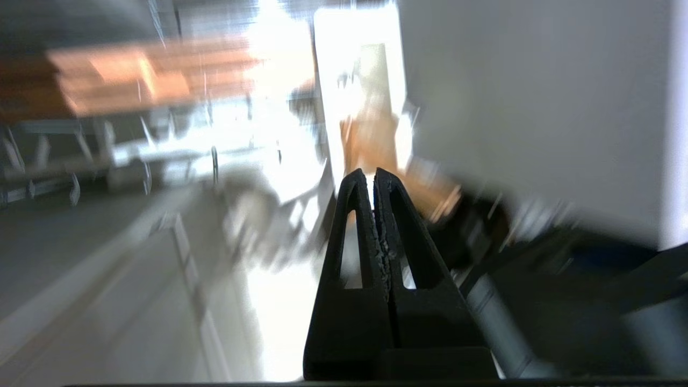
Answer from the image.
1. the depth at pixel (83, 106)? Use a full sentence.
The range from the camera to pixel (83, 106) is 13 inches.
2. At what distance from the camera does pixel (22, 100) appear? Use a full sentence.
The distance from the camera to pixel (22, 100) is 12 inches.
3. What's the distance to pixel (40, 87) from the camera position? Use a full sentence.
Pixel (40, 87) sits 12 inches from the camera.
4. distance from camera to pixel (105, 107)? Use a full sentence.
The depth of pixel (105, 107) is 13 inches.
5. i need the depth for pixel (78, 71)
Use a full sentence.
In camera coordinates, pixel (78, 71) has a depth of 13 inches.
